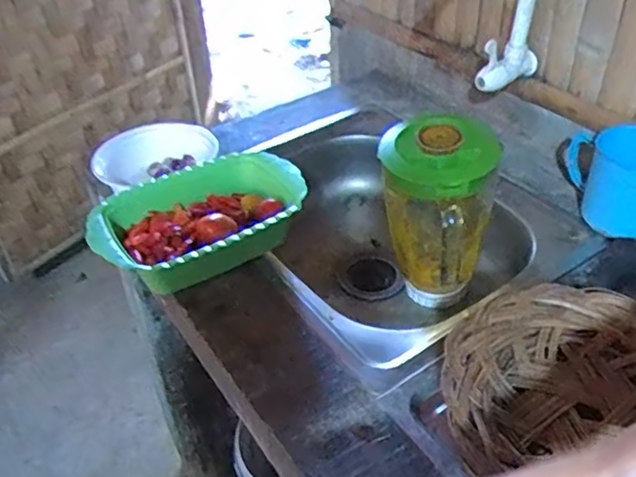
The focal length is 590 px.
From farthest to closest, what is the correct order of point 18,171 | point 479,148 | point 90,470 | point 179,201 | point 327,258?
1. point 18,171
2. point 90,470
3. point 327,258
4. point 179,201
5. point 479,148

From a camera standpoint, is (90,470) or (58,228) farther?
(58,228)

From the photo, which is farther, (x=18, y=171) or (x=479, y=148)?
(x=18, y=171)

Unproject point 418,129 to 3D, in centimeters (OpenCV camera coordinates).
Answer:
(12.6, -13.7, 74.1)

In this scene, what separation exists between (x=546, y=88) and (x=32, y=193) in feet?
5.128

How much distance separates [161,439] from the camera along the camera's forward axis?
1.586 meters

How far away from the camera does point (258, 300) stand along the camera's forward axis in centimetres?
70.7

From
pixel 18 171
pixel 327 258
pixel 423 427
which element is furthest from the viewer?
pixel 18 171

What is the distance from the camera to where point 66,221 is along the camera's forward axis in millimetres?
1954

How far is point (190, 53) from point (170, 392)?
123.6 centimetres

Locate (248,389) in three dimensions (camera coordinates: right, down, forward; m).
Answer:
(-0.071, 0.156, 0.607)

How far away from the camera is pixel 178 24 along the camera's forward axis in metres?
1.867

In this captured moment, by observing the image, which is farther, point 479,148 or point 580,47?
point 580,47

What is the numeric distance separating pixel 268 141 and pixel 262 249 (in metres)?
0.337

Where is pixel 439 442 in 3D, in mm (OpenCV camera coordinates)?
(116, 193, 560)

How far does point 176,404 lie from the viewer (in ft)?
3.987

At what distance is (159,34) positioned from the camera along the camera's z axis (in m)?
1.886

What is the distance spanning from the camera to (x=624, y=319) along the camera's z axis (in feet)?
1.822

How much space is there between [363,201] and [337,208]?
1.87 inches

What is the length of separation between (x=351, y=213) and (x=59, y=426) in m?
1.146

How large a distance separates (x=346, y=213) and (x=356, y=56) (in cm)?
36.8

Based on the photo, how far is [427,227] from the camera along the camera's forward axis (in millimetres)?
790

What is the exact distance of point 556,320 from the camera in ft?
1.865
